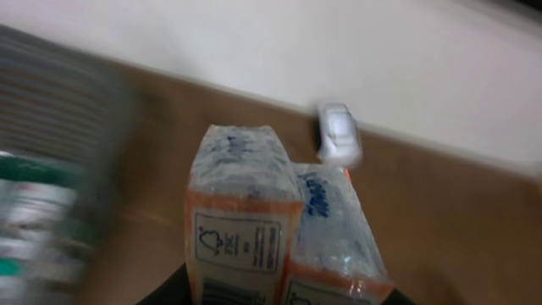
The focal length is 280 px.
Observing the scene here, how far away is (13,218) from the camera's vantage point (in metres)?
0.40

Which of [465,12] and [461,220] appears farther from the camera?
[461,220]

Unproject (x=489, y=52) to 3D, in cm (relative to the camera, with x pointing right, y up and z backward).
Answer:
(43.1, 20.0, -54.0)

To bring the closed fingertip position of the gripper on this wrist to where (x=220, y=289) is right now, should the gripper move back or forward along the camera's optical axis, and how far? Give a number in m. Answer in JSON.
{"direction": "back", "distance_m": 0.033}

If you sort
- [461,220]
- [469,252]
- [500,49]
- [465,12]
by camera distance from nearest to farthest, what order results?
1. [465,12]
2. [500,49]
3. [469,252]
4. [461,220]

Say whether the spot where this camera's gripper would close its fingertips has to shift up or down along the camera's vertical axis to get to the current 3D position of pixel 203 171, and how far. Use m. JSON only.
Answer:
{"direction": "up", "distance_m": 0.029}

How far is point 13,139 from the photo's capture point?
476mm

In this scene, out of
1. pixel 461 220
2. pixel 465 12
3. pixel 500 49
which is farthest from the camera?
pixel 461 220

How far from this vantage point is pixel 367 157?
2.454 ft

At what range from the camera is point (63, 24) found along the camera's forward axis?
1.826 feet

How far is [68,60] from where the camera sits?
0.59 m

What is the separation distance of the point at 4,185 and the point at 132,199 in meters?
0.18

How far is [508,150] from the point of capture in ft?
2.67

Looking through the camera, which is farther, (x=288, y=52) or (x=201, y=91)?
(x=201, y=91)

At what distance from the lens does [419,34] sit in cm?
51.7

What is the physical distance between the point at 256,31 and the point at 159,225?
410 mm

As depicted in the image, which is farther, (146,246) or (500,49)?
(500,49)

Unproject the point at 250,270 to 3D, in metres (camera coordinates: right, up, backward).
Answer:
(-0.005, -0.026, -0.060)

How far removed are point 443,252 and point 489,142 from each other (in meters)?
0.36

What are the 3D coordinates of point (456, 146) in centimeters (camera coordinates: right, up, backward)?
(54.6, 2.0, -81.0)

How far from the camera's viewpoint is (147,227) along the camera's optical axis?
494 mm

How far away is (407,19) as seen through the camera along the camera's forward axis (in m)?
0.49

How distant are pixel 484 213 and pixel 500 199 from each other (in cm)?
11.2

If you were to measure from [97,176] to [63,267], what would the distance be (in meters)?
0.15

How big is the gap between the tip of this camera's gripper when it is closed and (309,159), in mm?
595

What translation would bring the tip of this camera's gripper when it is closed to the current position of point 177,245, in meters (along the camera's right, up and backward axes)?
(-0.172, -0.133, -0.400)

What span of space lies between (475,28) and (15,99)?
0.88 m
